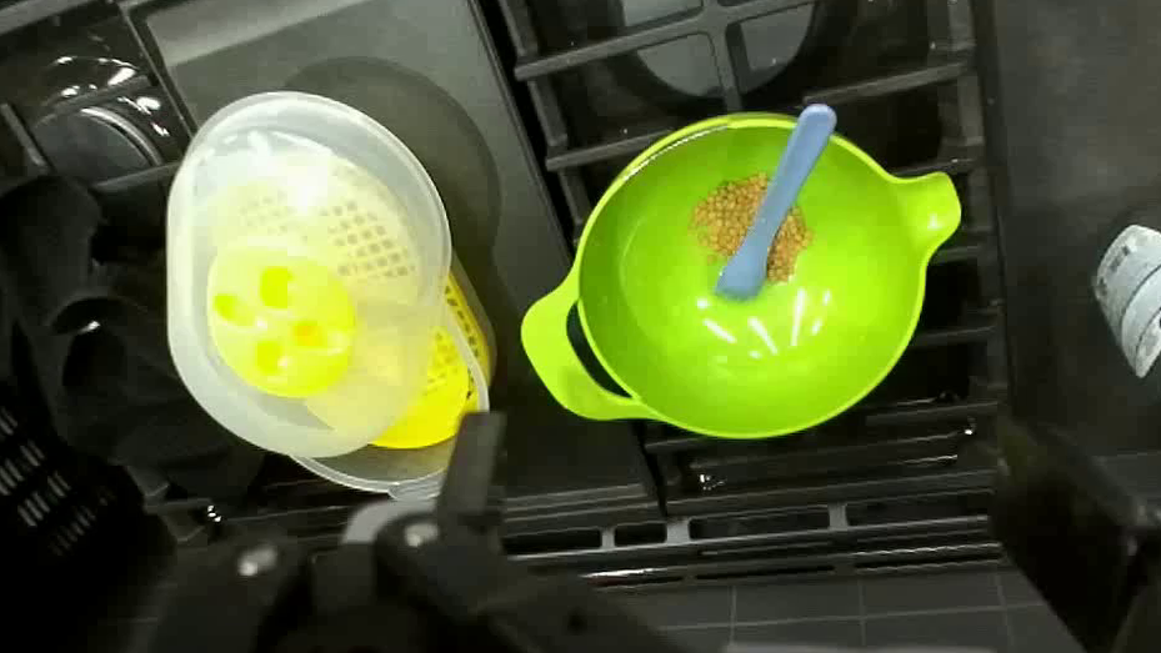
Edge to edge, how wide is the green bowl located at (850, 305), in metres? It's about 0.184 metres across.
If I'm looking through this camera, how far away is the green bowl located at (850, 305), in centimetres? 52.2 centimetres or so.
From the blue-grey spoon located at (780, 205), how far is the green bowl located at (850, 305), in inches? Around 3.0 inches.
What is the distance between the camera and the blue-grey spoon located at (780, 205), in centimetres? 49.0 centimetres or so.
